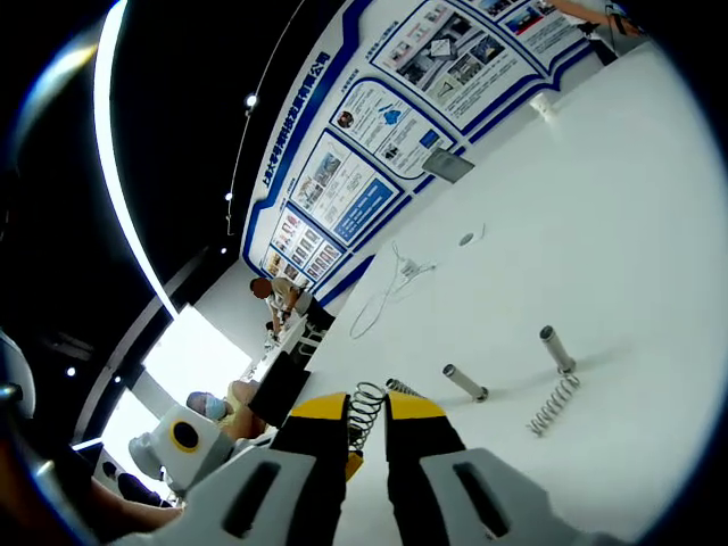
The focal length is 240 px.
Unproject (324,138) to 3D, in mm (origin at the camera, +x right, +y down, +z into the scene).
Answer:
(-457, -1504, 2164)

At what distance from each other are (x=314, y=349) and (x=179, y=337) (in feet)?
10.39

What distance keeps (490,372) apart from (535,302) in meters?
0.09

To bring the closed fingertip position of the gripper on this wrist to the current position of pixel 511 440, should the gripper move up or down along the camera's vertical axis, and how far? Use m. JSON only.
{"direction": "down", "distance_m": 0.066}

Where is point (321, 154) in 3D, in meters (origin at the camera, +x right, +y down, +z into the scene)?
(-0.514, -1.394, 2.325)

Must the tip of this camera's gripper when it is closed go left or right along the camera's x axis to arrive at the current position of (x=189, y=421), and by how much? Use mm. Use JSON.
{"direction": "left", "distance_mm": 144}

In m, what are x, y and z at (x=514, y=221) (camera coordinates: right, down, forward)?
(0.257, -0.106, 0.355)

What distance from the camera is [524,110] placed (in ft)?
4.06

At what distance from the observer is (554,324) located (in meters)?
0.17

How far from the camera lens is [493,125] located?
147.1 centimetres

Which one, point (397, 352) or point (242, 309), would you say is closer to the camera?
point (397, 352)

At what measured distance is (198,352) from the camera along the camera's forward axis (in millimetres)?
3498

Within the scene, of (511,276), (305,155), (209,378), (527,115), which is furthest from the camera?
(209,378)

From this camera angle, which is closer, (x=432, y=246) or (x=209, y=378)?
(x=432, y=246)

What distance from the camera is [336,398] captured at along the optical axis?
3.79 inches

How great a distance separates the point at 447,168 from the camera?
1.22 meters

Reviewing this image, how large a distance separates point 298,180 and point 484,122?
218.5 cm

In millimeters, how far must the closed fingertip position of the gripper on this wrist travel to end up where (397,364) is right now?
261

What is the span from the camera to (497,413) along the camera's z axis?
0.17 metres

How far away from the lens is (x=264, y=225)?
358.2cm

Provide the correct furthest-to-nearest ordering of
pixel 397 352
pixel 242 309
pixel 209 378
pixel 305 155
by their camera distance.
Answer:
pixel 242 309
pixel 209 378
pixel 305 155
pixel 397 352

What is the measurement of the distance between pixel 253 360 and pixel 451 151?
460.0cm

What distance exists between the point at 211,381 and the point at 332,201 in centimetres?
378.5

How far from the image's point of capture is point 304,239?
3.44 metres

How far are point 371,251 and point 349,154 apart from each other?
1303mm

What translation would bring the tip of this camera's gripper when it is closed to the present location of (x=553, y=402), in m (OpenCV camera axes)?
(0.140, 0.032, 0.001)

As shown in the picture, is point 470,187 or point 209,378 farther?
point 209,378
